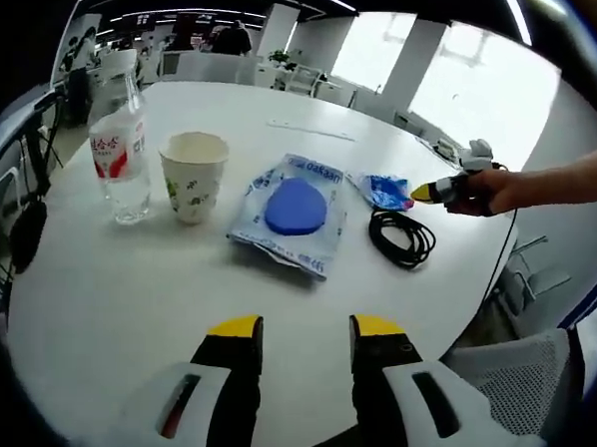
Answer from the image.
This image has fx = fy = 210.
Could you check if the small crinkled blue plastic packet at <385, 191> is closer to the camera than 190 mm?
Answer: no
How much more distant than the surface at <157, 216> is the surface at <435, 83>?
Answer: ~1727 mm
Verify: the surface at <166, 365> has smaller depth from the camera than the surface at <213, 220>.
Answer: yes
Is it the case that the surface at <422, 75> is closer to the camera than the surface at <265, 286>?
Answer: no
